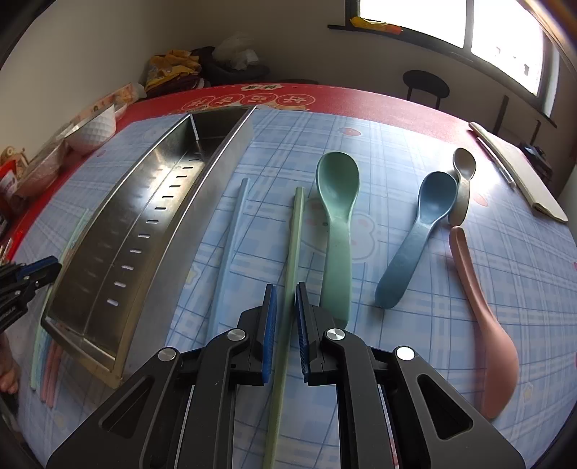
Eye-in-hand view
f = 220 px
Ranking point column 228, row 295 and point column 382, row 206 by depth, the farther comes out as point column 382, row 206.
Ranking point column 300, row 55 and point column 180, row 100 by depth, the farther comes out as point column 300, row 55.
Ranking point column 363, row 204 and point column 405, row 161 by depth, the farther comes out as point column 405, row 161.
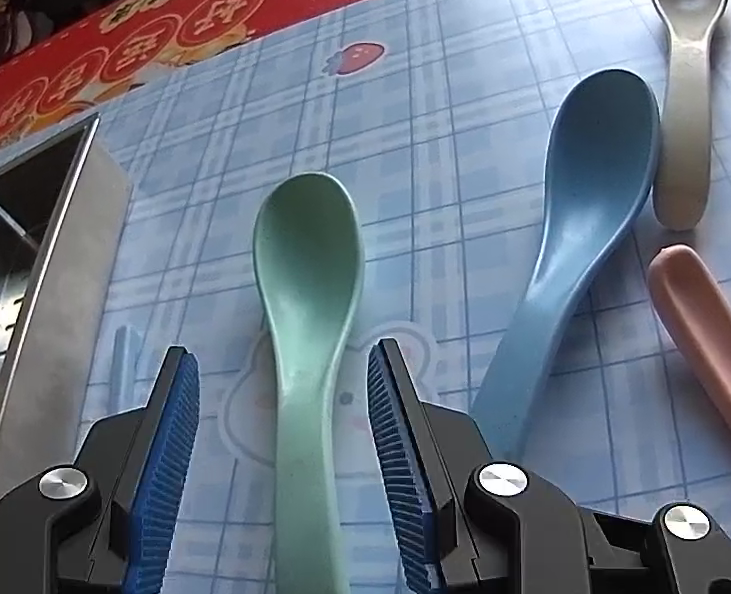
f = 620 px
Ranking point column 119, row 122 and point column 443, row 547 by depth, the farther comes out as point column 119, row 122.
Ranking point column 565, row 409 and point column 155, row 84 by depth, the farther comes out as point column 155, row 84.
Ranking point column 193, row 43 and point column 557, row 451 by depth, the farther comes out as point column 193, row 43.
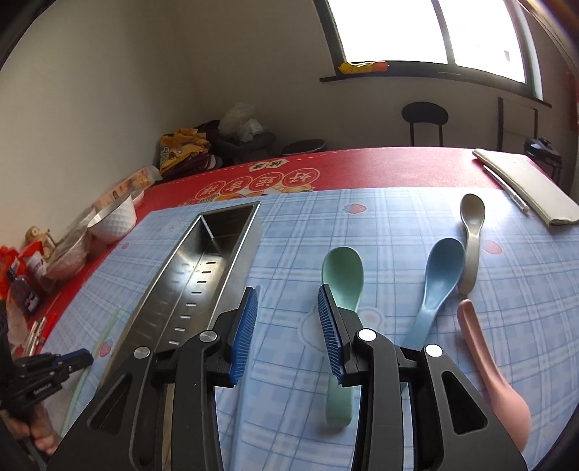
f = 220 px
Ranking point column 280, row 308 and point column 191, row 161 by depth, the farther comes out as point column 191, row 161.
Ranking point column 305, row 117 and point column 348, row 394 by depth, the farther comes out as point column 305, row 117.
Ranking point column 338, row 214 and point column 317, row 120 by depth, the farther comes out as point column 317, row 120.
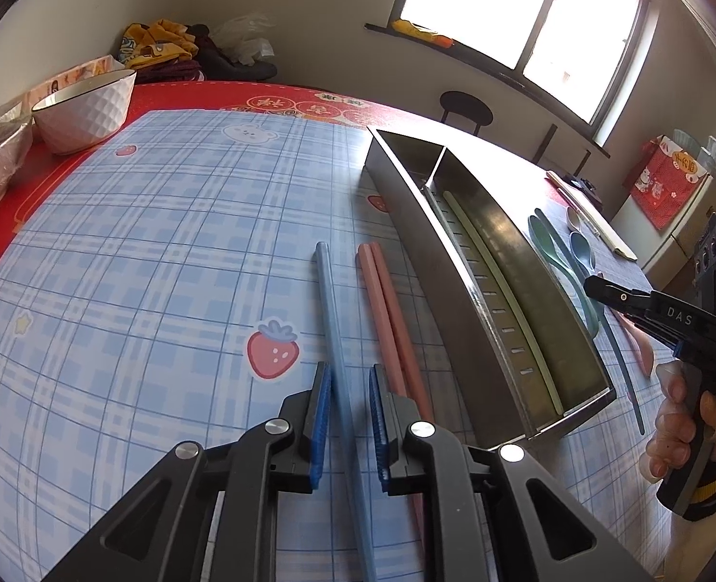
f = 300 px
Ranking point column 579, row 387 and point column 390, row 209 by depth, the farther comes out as point column 390, row 209.
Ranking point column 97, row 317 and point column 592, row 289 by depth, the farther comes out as point column 592, row 289.
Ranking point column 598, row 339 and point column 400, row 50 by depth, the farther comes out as point column 400, row 50.
